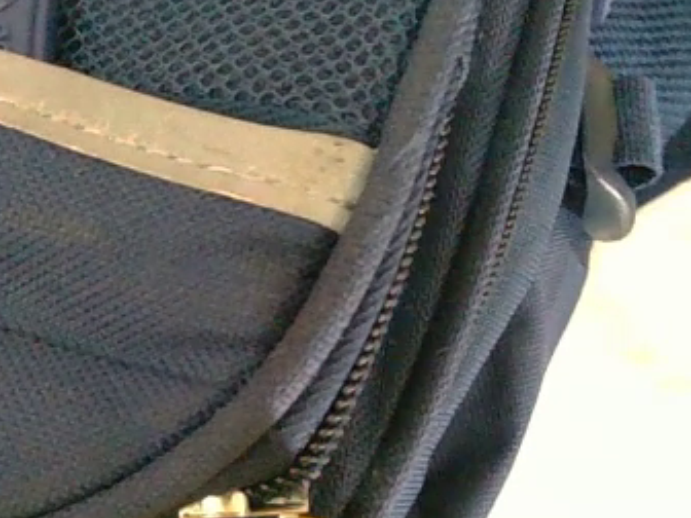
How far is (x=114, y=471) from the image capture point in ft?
0.292

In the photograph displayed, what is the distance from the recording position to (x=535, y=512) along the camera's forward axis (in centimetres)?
26.8

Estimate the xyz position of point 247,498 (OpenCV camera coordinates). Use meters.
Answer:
(-0.011, 0.027, 0.089)

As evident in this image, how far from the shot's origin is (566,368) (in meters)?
0.288

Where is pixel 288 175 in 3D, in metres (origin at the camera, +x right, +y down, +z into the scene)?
(-0.007, -0.010, 0.094)

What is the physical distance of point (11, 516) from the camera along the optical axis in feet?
0.287

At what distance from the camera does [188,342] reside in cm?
9.0

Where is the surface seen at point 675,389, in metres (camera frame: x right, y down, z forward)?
(0.116, 0.047, 0.299)

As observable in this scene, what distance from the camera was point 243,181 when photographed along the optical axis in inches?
3.70

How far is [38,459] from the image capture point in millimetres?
89

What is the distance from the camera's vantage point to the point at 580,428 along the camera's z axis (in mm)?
283

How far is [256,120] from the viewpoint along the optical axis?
9.5 cm
